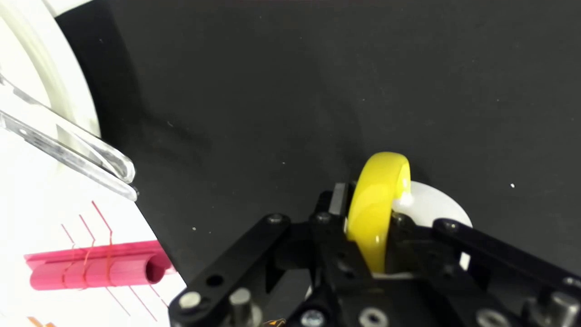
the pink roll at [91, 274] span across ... 4 centimeters
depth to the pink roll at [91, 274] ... 29 centimeters
